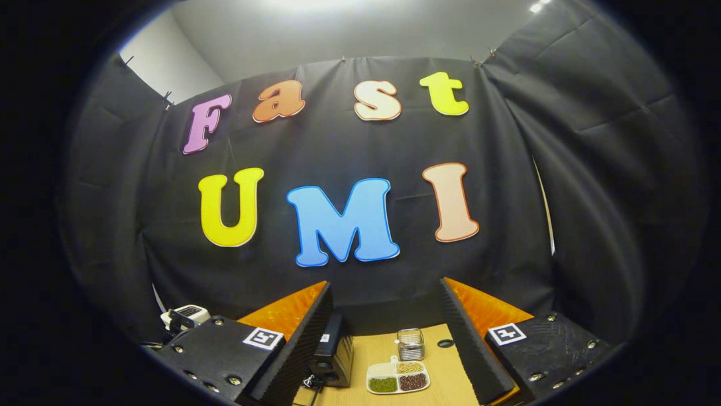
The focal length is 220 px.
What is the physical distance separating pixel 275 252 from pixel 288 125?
1.748 feet

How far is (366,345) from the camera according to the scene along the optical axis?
601 mm

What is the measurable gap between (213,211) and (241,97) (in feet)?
1.926

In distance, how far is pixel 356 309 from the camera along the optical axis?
66.4 centimetres

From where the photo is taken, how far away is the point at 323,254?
67.9 centimetres

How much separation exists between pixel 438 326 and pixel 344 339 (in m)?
0.404

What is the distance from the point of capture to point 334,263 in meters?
0.682

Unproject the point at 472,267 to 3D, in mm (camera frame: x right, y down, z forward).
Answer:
(399, 272, 673)

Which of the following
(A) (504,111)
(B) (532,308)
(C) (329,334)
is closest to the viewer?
(C) (329,334)

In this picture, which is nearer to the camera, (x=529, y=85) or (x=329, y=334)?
(x=329, y=334)

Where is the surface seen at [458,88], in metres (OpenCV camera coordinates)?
(0.438, -0.592, 0.774)

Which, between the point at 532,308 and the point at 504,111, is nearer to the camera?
the point at 532,308

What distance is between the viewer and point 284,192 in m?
0.713

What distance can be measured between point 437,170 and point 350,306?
619 millimetres

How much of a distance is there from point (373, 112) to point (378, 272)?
65.6cm

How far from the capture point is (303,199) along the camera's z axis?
0.701 metres

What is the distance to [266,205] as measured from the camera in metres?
0.712

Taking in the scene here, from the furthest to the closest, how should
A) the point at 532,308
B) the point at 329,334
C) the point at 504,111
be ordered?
the point at 504,111
the point at 532,308
the point at 329,334

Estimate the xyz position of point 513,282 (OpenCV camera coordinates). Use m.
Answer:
(0.574, 0.356, 0.619)

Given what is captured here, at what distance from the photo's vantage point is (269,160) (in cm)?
72.9

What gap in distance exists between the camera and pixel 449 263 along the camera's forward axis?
677 mm

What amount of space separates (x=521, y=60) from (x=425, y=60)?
0.509m

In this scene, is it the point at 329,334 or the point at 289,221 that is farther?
the point at 289,221
